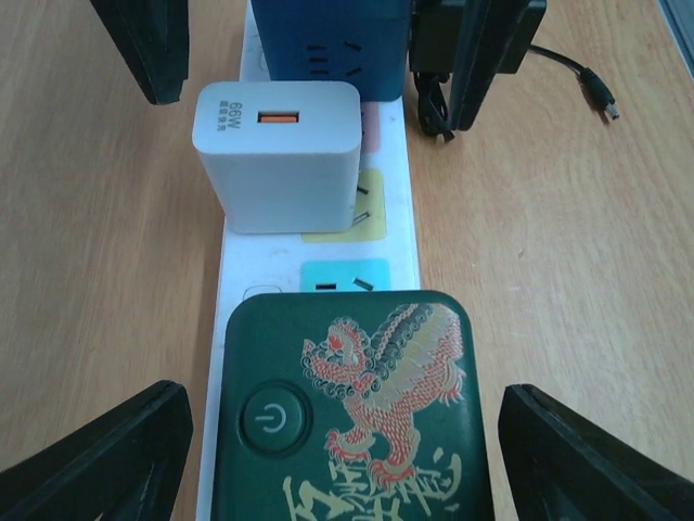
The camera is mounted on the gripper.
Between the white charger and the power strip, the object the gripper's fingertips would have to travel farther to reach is the power strip.
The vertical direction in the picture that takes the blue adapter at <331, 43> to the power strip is down.
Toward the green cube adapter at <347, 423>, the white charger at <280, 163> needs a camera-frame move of 2.0 cm to the right, 6.2 cm down and 4.1 cm back.
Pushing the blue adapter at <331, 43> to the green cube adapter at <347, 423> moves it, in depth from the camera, closer
